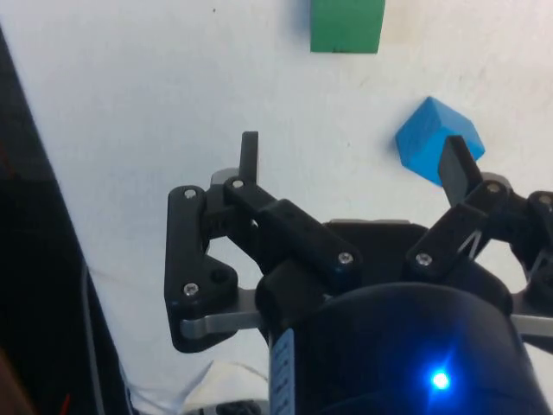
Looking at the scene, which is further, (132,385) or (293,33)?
(132,385)

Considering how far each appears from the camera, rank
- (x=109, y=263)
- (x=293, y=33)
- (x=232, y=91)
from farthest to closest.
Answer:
(x=109, y=263) > (x=232, y=91) > (x=293, y=33)

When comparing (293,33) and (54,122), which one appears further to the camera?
(54,122)

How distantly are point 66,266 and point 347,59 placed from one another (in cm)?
118.8

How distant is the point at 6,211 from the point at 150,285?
114.8 cm

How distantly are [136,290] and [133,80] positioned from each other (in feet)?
0.929

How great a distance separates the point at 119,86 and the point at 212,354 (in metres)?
0.413

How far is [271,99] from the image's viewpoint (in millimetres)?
468

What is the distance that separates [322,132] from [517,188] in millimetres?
206

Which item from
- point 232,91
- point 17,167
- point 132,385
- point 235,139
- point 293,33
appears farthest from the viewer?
point 17,167

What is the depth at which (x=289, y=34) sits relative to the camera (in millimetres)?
429

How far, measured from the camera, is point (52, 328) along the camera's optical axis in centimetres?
125.1

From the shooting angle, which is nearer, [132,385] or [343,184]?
[343,184]

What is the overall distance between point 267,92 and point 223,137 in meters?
0.063

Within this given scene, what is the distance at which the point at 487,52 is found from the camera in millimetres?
435

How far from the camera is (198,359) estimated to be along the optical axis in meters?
0.743

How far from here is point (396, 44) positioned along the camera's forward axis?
43.2cm

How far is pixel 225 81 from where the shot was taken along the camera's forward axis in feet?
1.503

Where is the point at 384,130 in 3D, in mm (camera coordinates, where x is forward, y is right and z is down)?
(486, 98, -79)

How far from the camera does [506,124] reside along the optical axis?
0.478 m

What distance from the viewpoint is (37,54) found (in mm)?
448

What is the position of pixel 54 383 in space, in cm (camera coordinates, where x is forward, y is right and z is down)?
(113.5, -47.8, 35.7)

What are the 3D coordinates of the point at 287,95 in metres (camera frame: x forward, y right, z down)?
(0.465, 0.008, -0.107)
